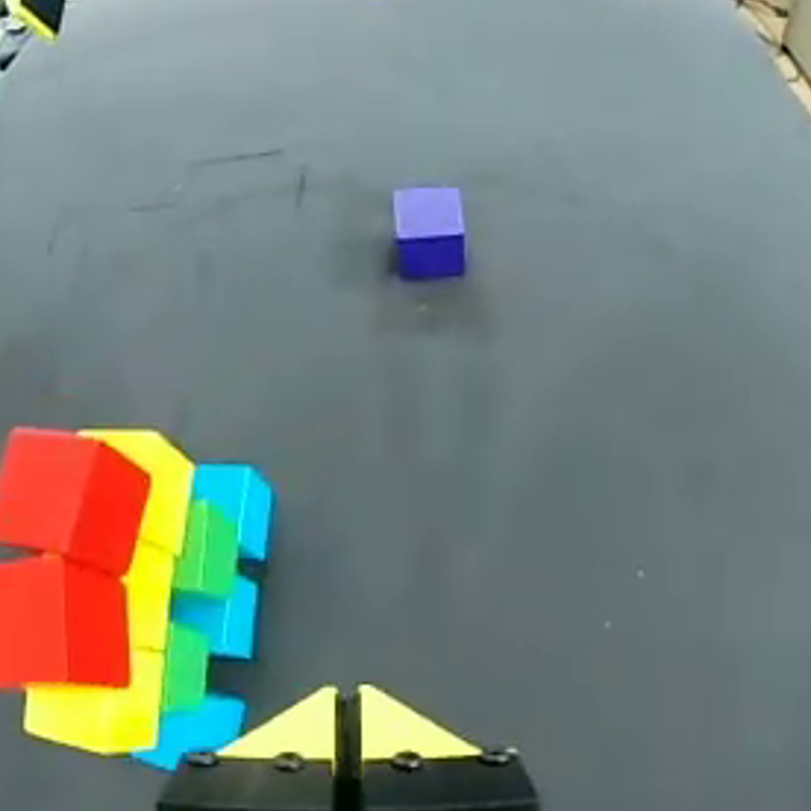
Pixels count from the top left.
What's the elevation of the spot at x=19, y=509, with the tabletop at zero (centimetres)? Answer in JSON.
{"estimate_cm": 12.0}
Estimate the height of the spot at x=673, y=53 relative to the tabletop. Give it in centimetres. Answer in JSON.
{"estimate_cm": 0.0}
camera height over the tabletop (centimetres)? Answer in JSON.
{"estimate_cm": 24.0}
